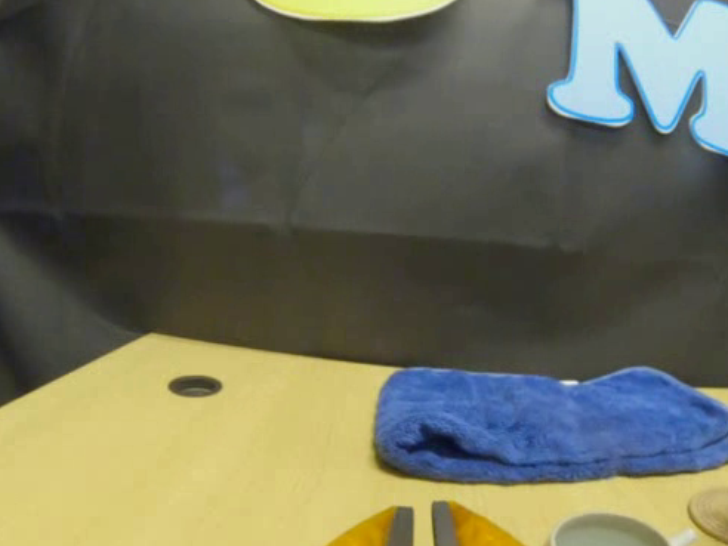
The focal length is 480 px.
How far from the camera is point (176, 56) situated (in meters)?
0.538

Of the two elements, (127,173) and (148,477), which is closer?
(148,477)

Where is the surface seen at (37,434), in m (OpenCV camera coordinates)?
(-0.288, 0.148, 0.315)

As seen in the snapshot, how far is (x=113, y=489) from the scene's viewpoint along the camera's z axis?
0.267 m

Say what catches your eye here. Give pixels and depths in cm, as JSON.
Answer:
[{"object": "light wooden tabletop", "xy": [92, 499], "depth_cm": 24.8}, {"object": "folded blue towel", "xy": [555, 425], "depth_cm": 37.0}]

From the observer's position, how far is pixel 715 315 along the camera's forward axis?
54.8 centimetres

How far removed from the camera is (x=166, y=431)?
1.214 feet

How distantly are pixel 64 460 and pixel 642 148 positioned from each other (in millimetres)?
747

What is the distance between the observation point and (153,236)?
582 mm

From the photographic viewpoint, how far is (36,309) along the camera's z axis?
0.578 meters

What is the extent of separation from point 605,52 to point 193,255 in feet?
2.106

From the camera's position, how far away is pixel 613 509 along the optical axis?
281mm

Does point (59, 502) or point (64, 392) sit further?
point (64, 392)

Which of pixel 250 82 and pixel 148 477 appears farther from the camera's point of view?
pixel 250 82

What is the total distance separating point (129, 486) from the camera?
0.902 ft

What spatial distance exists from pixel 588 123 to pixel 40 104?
771mm

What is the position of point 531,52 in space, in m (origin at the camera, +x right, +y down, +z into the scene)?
(0.214, -0.341, 0.542)

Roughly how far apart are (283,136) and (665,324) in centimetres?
58.7
